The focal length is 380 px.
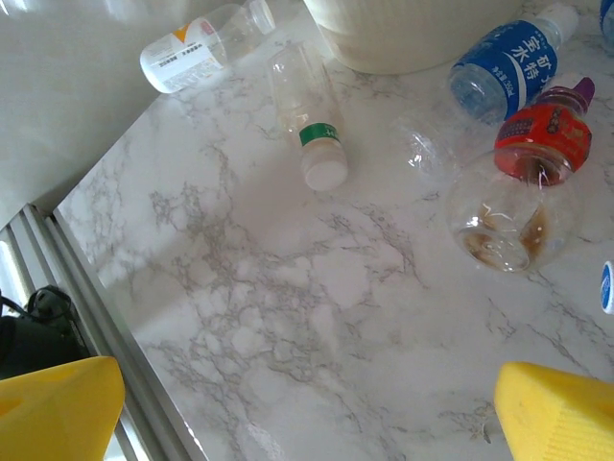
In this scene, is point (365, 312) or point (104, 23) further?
point (104, 23)

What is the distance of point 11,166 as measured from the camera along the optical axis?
56.2 cm

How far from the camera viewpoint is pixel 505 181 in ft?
0.89

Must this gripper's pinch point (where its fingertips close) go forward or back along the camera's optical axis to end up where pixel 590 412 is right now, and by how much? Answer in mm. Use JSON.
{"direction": "back", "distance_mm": 27}

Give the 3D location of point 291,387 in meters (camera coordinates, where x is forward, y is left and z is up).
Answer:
(0.288, 0.012, -0.117)

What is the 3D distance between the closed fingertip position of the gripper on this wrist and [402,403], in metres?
0.19

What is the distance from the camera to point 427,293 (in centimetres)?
27.6

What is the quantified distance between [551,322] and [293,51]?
1.230ft

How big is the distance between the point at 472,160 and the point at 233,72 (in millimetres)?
357

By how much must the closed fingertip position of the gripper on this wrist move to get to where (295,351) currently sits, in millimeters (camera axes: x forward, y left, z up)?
(206, 9, -58)

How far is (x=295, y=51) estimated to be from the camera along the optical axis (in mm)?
436

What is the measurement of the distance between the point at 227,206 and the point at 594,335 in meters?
0.33

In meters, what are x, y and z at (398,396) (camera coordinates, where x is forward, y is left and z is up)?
(0.254, -0.062, -0.110)

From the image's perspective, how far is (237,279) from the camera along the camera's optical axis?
0.36 metres

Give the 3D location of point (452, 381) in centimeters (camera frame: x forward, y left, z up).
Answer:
(24.4, -9.5, -9.6)

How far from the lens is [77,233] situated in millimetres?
505

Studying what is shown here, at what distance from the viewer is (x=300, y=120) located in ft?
1.23

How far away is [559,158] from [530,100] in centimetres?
6.2

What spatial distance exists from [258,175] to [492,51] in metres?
0.24

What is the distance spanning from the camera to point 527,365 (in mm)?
85

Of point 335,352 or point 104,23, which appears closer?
point 335,352

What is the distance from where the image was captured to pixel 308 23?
0.50 m

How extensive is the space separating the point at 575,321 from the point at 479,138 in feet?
0.52

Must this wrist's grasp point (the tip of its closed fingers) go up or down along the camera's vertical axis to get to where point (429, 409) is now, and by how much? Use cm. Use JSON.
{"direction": "down", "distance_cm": 7.8}

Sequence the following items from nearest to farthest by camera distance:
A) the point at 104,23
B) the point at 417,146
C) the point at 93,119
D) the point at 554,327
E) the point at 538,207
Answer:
the point at 554,327 → the point at 538,207 → the point at 417,146 → the point at 104,23 → the point at 93,119

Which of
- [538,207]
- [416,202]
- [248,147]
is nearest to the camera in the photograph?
[538,207]

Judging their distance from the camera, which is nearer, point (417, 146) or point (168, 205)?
point (417, 146)
